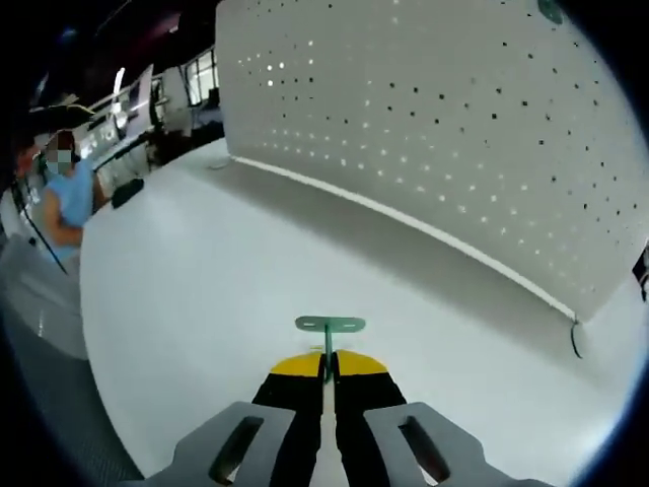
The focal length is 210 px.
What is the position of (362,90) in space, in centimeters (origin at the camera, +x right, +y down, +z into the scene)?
(3.6, -16.9, 17.8)

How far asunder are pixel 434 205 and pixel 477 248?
0.235 ft

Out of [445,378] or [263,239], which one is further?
[263,239]

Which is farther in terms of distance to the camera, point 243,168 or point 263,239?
point 243,168

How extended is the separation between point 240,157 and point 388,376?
0.44m

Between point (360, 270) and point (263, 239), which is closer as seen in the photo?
point (360, 270)

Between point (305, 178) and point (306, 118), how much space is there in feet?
0.31

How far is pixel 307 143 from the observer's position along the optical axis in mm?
267

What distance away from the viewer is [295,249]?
0.702 ft

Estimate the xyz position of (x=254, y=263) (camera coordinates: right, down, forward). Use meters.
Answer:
(-0.072, 0.012, 0.200)

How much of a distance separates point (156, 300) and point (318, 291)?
0.17 metres

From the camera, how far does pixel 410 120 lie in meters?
0.17

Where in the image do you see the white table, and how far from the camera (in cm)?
[183,304], 16.1 cm

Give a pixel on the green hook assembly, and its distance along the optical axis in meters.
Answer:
(330,326), 0.132 meters

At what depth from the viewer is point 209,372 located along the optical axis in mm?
123

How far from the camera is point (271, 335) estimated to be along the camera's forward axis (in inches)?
5.90

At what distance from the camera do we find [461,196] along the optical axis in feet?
0.61

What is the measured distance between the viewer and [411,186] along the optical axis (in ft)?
0.71

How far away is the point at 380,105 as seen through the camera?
0.18m
